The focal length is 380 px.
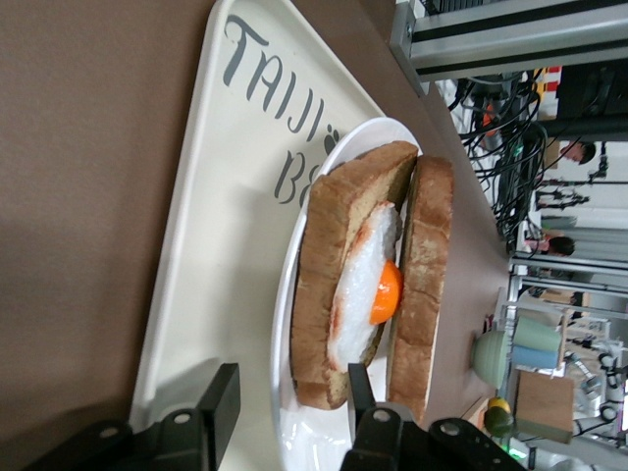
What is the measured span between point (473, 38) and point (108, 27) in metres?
0.269

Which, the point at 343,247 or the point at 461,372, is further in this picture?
the point at 461,372

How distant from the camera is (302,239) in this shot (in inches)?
6.03

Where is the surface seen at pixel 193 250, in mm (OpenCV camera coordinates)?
(-48, 4, 148)

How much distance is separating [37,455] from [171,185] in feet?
0.304

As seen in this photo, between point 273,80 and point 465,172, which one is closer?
point 273,80

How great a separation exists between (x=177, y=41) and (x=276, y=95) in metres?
0.054

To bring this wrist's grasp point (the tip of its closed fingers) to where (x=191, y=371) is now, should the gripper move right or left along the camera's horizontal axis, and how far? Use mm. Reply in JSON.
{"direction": "left", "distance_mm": 40}

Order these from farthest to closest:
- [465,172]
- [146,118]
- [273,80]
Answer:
[465,172] → [273,80] → [146,118]

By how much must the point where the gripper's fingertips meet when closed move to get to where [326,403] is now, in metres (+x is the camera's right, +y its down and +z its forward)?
(0.015, 0.016, 0.017)

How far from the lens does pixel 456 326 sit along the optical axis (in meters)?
0.618

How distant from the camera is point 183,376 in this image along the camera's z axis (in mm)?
149

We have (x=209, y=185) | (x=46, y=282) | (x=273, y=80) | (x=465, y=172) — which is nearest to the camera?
(x=46, y=282)

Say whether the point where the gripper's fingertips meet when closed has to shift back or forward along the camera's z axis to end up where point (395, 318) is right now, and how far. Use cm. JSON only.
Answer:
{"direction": "forward", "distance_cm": 3.0}

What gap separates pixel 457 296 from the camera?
0.605 m

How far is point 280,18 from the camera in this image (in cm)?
17.6

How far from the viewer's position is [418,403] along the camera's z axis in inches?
7.39

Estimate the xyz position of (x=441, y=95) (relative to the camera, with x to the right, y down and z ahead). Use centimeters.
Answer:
(14.1, -16.4, 42.9)

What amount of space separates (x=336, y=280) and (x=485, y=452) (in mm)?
77

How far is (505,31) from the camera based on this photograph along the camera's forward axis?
0.915 ft

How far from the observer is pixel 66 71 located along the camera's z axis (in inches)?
4.22

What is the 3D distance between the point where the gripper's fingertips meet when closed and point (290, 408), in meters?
0.021

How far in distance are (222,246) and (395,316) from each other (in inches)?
3.72

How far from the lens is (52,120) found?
105 mm

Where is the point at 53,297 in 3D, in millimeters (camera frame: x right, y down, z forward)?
(-76, 17, 109)

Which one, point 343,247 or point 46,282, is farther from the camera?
point 343,247

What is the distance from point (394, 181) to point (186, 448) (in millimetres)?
153
